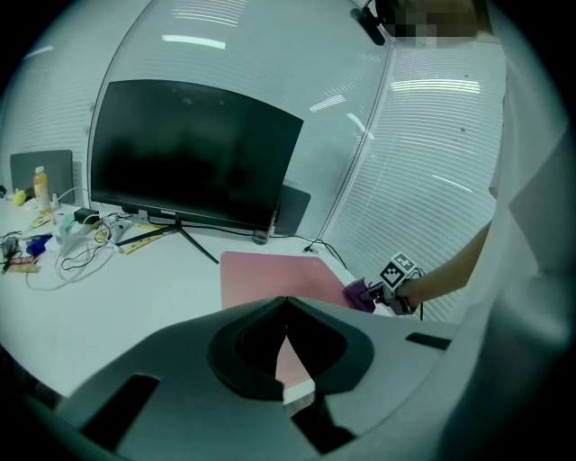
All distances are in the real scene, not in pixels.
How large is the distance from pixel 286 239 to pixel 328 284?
1.023 ft

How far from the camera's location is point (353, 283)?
44.9 centimetres

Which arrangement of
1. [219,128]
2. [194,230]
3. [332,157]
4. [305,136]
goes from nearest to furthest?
[219,128], [194,230], [305,136], [332,157]

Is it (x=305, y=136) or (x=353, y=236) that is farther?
(x=353, y=236)

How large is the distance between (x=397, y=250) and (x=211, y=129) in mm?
788

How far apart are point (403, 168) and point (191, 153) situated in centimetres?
82.2

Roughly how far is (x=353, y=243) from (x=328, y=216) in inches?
8.77

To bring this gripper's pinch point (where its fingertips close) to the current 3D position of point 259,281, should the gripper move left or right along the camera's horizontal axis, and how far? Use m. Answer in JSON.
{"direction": "left", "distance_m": 0.086}

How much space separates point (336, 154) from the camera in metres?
0.642

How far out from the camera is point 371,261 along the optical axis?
23.46 inches

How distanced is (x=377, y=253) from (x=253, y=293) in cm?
57.8

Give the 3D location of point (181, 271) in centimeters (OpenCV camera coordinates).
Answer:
(-27.5, 10.5, 29.7)

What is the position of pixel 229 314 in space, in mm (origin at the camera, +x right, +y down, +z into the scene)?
(-33, 49, 69)

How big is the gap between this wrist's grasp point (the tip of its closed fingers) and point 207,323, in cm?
7.2

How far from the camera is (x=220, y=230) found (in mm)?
552

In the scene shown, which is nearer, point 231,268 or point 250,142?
point 250,142

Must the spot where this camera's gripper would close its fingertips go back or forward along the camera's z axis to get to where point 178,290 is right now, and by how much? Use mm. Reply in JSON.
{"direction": "forward", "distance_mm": 140}

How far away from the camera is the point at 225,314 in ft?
0.227

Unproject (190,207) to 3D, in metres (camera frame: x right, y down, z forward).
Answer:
(-0.270, -0.068, 0.334)

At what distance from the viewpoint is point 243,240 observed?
548 millimetres

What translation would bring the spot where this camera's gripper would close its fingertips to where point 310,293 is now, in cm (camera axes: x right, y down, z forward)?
(6.6, 14.3, 29.0)

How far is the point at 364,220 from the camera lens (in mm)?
655

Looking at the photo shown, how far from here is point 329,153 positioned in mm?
628

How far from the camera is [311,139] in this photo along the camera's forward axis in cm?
56.2

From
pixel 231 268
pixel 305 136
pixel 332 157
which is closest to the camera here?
pixel 231 268

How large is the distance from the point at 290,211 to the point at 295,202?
50 millimetres

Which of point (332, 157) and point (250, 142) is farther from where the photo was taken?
point (332, 157)
